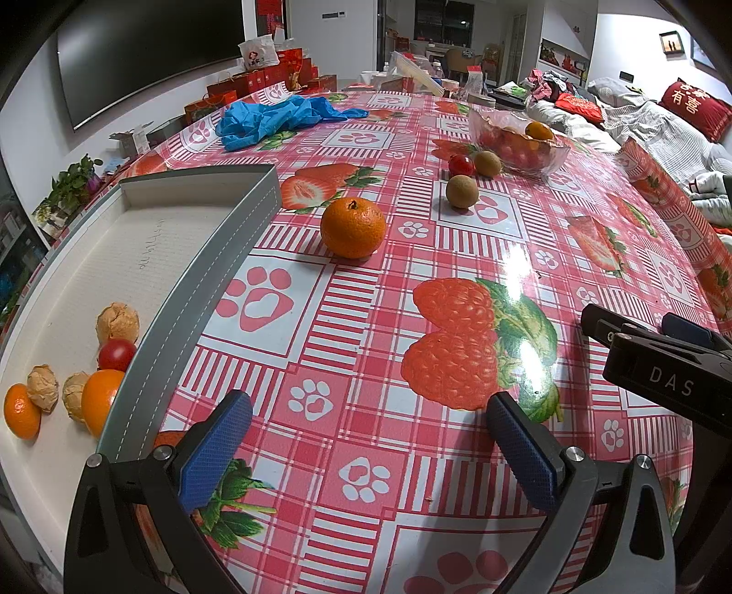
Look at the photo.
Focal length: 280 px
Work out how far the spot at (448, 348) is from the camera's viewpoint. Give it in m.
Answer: 0.129
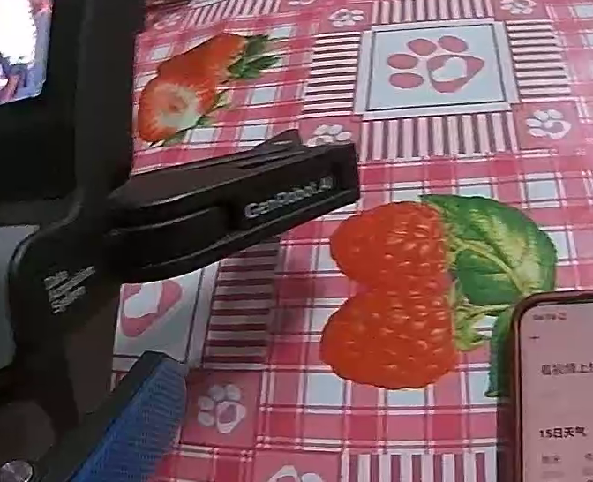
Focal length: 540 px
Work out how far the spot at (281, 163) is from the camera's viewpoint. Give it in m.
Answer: 0.156
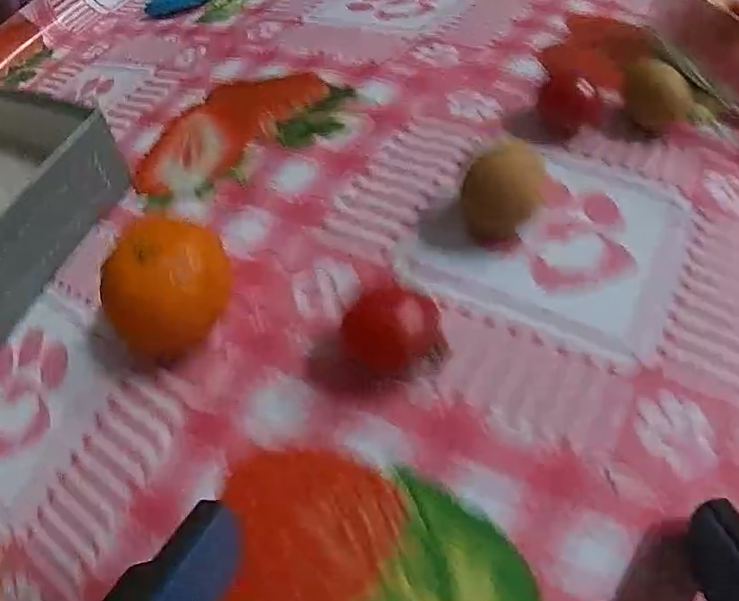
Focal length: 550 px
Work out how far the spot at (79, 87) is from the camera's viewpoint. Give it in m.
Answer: 0.267
